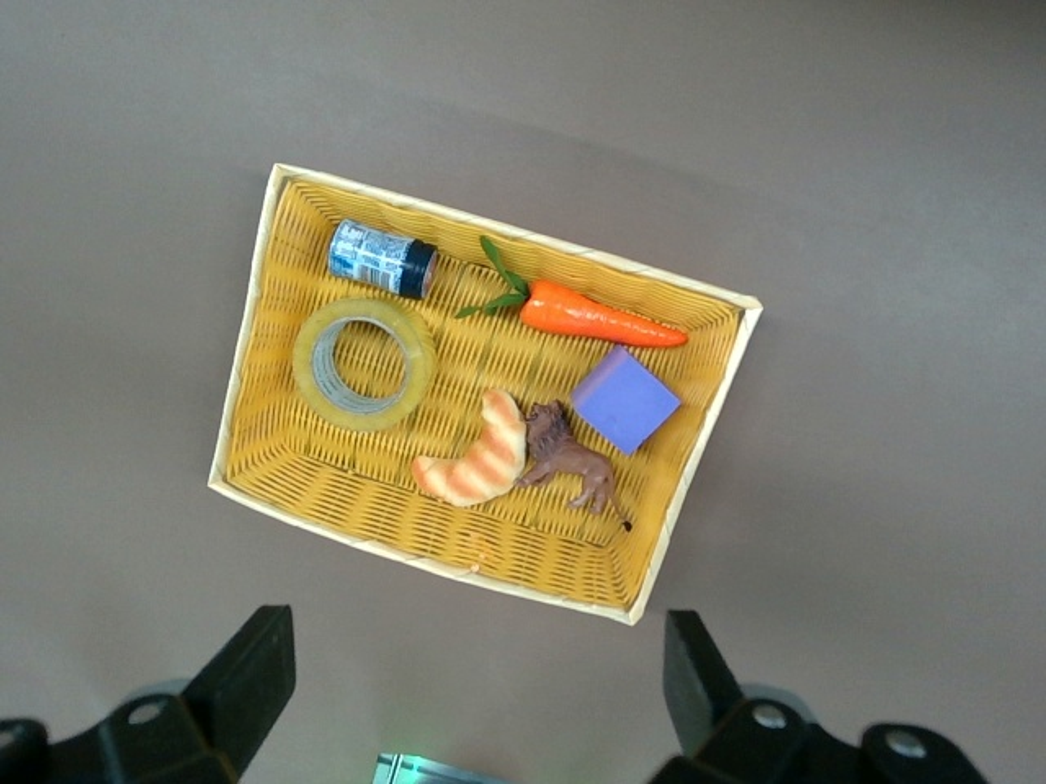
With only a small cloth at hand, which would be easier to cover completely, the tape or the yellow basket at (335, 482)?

The tape

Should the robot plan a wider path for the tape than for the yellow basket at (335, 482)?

No

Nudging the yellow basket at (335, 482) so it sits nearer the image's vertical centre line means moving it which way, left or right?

Right

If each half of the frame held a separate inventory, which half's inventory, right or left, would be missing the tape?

Right

